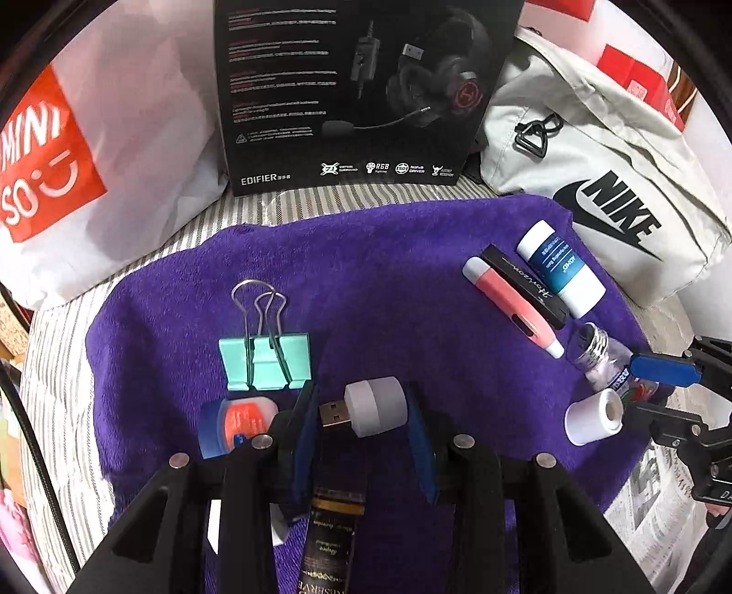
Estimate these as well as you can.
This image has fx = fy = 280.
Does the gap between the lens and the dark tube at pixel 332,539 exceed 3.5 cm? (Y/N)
Y
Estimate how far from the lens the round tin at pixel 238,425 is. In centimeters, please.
9.8
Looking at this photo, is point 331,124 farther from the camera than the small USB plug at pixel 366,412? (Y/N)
Y
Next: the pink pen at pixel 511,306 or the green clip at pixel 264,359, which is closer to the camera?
green clip
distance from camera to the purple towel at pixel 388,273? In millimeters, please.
167
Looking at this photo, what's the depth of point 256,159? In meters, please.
0.175
